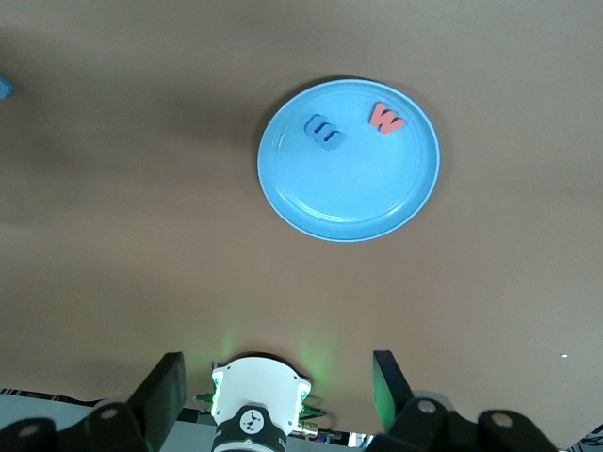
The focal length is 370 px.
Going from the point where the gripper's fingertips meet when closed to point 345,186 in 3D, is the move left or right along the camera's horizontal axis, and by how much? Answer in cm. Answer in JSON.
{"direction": "right", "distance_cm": 6.1}

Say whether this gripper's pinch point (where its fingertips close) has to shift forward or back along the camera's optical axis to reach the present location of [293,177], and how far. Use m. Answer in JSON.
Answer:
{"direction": "forward", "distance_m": 0.267}

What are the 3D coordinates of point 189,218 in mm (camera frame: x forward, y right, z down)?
(488, -152, -11)

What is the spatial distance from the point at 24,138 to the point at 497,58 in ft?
1.742

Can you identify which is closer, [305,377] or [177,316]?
[177,316]

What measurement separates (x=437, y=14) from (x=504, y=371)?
0.585 meters

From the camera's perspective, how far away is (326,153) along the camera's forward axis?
0.412 metres

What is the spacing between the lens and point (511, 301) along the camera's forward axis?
53.0cm

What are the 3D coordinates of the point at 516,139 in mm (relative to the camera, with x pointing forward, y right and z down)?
(389, 229, -94)

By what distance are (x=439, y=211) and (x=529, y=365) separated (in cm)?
37.5

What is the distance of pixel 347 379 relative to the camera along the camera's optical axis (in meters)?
0.683

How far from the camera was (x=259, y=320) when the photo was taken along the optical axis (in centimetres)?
60.2

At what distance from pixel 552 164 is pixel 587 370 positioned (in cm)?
43.0

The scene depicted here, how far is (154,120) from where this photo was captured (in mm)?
409

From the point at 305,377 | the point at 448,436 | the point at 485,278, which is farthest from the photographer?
the point at 305,377

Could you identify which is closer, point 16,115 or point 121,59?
point 121,59

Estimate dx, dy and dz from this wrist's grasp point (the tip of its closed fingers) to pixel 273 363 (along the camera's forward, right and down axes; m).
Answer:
(0.482, -0.042, 0.183)

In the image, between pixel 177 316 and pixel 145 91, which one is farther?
pixel 177 316

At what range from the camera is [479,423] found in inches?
3.96

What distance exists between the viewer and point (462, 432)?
0.102 meters

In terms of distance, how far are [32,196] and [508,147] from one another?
59.7 centimetres

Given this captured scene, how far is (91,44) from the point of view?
36.6cm

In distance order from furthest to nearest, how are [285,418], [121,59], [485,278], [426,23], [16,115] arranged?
[285,418] → [485,278] → [16,115] → [121,59] → [426,23]

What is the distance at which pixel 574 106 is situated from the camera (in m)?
0.364

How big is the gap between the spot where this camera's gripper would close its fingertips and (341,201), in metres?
0.302

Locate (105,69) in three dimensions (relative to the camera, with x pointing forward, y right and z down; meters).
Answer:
(0.379, -0.207, -0.166)

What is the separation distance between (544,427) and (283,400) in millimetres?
548
